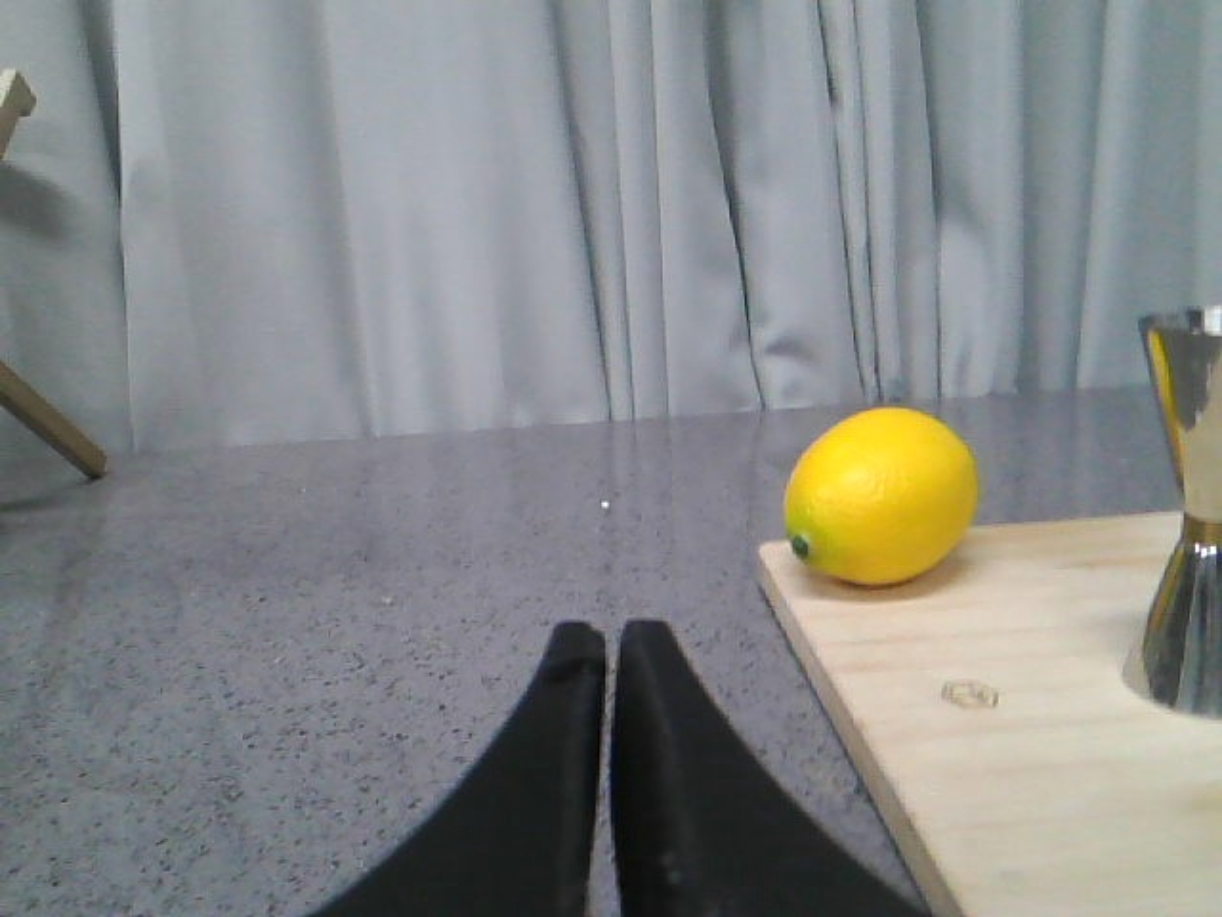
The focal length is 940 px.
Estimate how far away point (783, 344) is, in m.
0.749
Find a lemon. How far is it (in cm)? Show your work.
Position in the image: (881, 495)
Edge pixels: (812, 566), (950, 428)
Span in the image = sqrt((950 - 812)**2 + (566 - 428)**2) = 195 px
Actual span ~ 8.1 cm
Depth = focal length * actual span / span in the image = 940 * 8.1 / 195 = 39.0 cm
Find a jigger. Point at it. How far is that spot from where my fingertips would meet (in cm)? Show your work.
Where the fingertips would meet: at (608, 687), depth ~ 11.6 cm
Jigger: at (1177, 669), depth ~ 29.2 cm
Ahead = object depth - fingertip depth = 29.2 - 11.6 = 17.6 cm
Right of the fingertips ~ 17.4 cm
Down from the fingertips ~ 4.3 cm
Straight-line distance = sqrt(ahead**2 + right**2 + down**2) = sqrt(17.6**2 + 17.4**2 + 4.3**2) = 25.1 cm
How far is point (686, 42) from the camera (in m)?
0.677
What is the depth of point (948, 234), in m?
0.745
